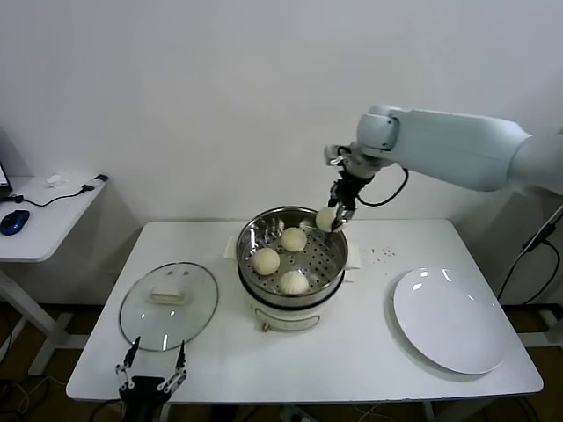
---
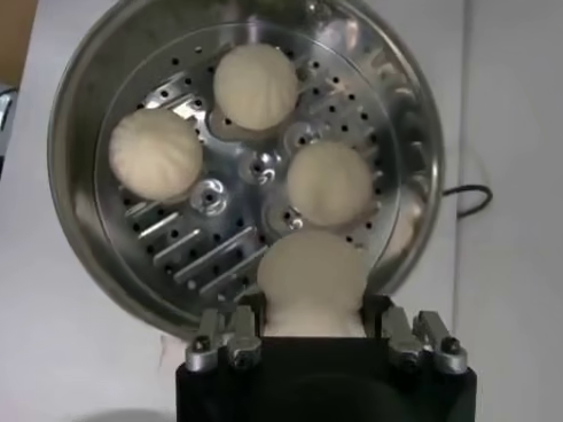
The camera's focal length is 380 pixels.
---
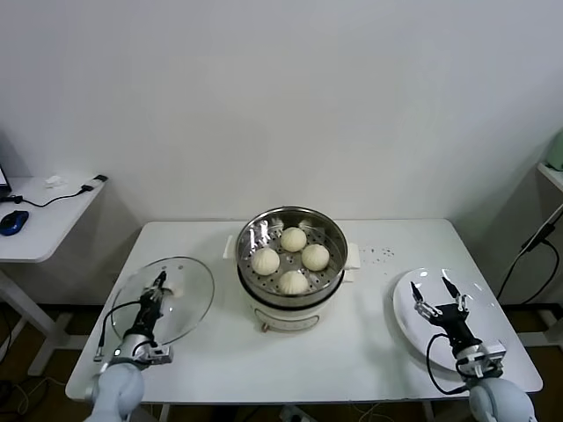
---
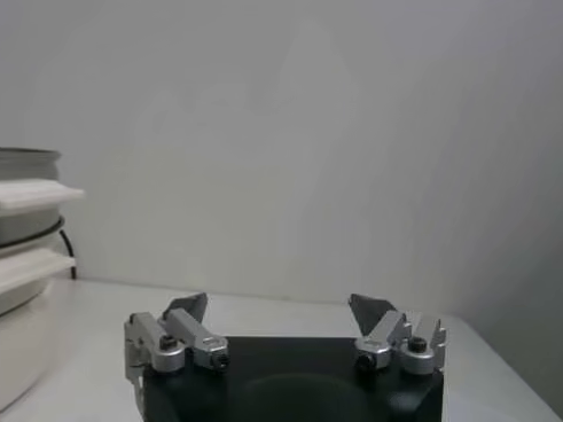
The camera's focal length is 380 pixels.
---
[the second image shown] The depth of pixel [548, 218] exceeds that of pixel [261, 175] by 18.4 cm.
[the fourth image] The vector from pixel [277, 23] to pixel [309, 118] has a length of 14.1 cm.
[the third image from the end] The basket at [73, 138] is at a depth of 29.0 cm.
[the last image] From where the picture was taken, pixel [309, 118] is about 54.2 cm away.
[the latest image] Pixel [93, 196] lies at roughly 60.1 cm from the camera.
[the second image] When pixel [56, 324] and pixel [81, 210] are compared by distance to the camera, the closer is pixel [81, 210].
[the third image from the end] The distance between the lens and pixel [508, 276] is 51.5 cm.
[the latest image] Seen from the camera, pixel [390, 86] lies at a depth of 52.2 cm.
